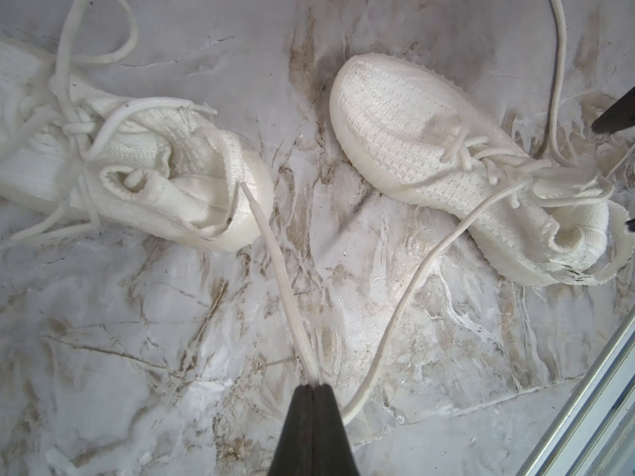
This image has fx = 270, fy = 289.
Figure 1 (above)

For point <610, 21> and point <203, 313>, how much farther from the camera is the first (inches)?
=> around 1.8 inches
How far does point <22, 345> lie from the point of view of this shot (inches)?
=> around 7.5 inches
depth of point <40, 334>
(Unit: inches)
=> around 7.6 inches
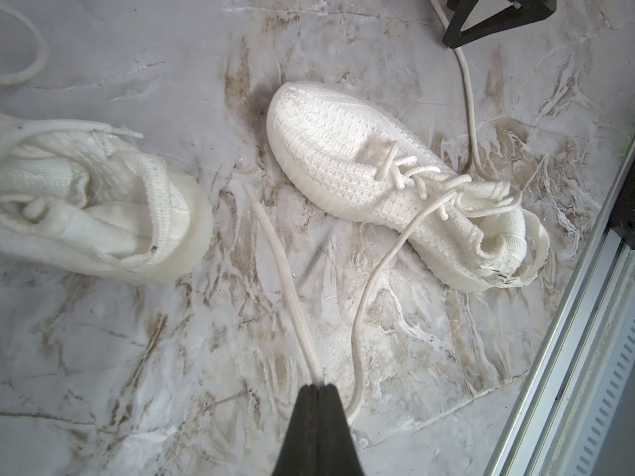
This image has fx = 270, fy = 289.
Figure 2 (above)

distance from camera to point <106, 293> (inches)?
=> around 7.3 inches
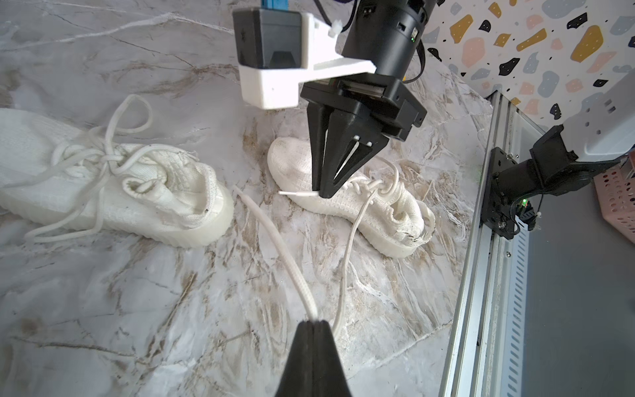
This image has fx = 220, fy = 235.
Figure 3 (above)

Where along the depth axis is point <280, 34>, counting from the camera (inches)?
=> around 4.4 inches
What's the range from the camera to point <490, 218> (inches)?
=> around 16.5 inches
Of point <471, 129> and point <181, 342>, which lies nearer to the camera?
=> point <181, 342>
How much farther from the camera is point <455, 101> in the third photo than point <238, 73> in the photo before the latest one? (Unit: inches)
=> 12.2 inches
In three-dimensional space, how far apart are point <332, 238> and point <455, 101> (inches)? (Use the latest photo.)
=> around 18.6 inches
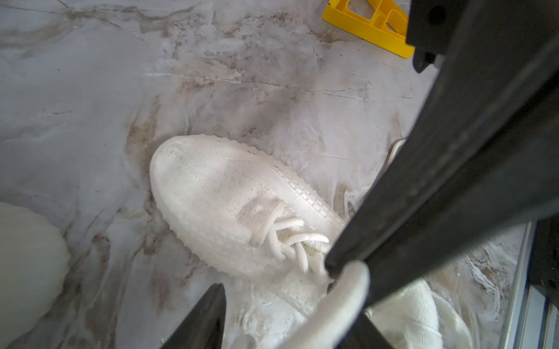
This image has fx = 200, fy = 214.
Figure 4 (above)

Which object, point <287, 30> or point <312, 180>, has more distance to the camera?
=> point <287, 30>
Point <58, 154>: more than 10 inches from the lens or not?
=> no
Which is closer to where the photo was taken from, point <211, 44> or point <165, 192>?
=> point <165, 192>
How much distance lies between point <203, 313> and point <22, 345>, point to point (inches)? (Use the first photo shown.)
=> around 5.1 inches
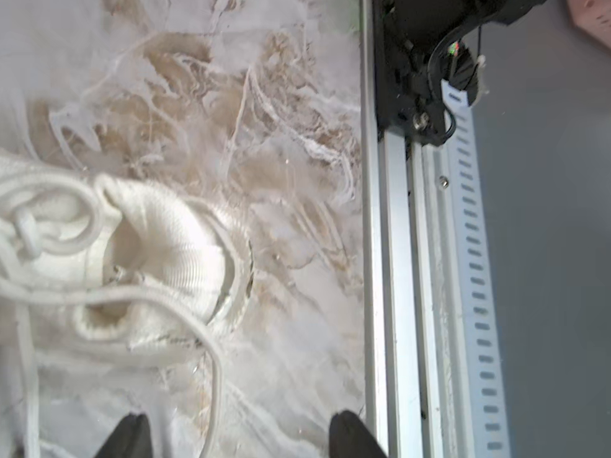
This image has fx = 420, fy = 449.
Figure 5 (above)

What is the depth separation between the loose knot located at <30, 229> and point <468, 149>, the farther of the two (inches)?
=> around 11.7 inches
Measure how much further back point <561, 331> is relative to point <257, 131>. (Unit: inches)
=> around 6.3 inches
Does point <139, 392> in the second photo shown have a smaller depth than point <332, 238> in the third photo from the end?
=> yes
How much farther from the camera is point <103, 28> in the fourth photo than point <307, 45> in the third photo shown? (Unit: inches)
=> 2.1 inches
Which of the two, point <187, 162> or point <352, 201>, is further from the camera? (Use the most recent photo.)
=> point <352, 201>
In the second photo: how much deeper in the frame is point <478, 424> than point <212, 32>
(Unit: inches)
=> around 1.6 inches
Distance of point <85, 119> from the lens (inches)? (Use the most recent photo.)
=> around 8.1 inches
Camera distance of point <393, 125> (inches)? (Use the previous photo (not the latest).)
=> around 9.2 inches
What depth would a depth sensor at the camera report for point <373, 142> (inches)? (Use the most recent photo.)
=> around 13.3 inches
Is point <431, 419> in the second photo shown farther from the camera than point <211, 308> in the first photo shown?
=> yes
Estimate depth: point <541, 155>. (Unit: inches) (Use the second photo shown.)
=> around 11.7 inches
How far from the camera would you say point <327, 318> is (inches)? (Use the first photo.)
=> around 8.8 inches
